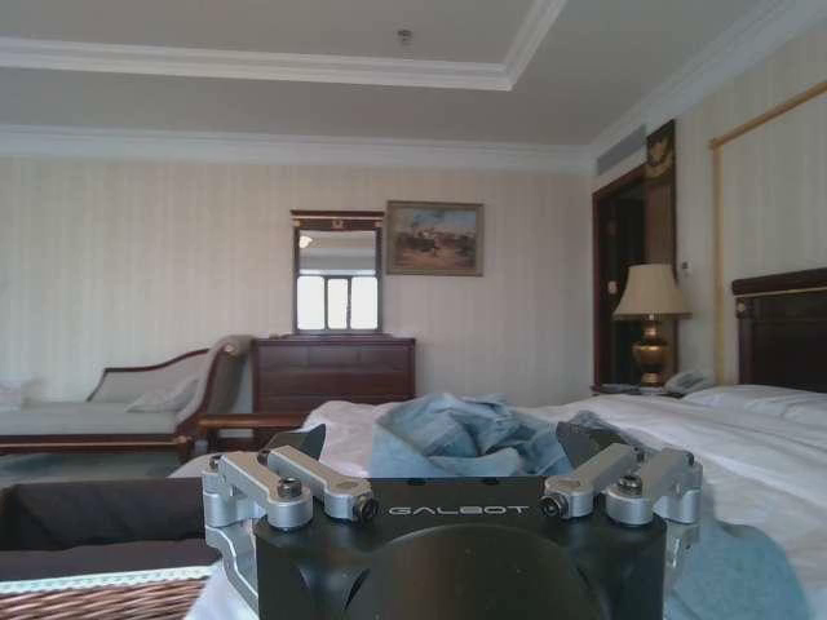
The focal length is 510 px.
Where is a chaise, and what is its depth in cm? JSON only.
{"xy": [98, 425], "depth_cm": 316.5}
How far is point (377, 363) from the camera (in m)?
3.651
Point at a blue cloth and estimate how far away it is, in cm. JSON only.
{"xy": [437, 435], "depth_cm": 77.4}
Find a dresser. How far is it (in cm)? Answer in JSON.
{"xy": [300, 371], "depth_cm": 358.8}
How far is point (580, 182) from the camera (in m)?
4.360
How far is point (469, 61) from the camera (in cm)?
318.2
